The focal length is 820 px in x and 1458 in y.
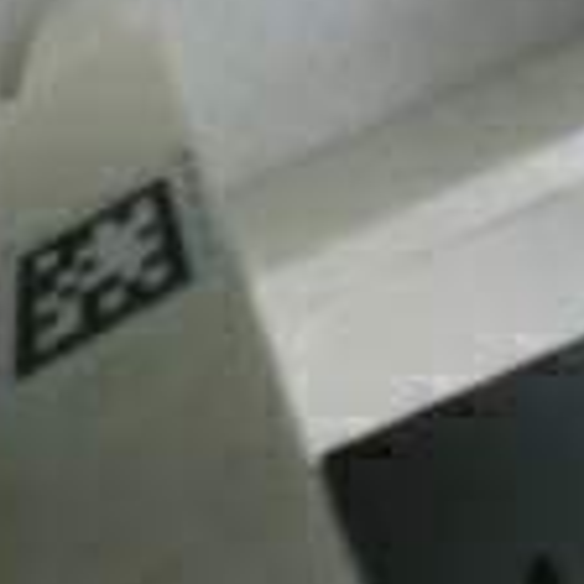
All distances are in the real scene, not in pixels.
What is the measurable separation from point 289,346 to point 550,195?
5.7cm

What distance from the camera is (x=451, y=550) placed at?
9.24 inches

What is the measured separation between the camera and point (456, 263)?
0.177m

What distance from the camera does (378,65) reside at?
0.189m

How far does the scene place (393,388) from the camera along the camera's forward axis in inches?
7.09

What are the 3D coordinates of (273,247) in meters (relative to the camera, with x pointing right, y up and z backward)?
(-0.004, 0.005, -0.172)

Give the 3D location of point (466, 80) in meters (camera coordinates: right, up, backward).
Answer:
(0.040, 0.028, -0.196)

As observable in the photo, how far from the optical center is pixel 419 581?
0.770ft

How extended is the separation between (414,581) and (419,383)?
0.063m

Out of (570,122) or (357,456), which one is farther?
(357,456)

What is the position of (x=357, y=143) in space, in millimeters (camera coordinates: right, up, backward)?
(15, 19, -189)

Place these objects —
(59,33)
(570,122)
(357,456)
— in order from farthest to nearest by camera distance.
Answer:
(357,456), (570,122), (59,33)

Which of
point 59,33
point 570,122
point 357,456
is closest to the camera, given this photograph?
point 59,33

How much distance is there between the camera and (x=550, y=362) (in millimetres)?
226

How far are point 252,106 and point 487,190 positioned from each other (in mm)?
50

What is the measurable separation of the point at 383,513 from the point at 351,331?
6.0cm

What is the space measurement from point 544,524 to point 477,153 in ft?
0.281

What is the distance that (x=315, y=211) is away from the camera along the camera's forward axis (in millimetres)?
176

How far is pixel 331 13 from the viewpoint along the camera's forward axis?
0.600ft

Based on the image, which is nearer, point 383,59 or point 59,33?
point 59,33

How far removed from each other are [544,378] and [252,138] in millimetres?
91

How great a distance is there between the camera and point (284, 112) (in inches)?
7.31
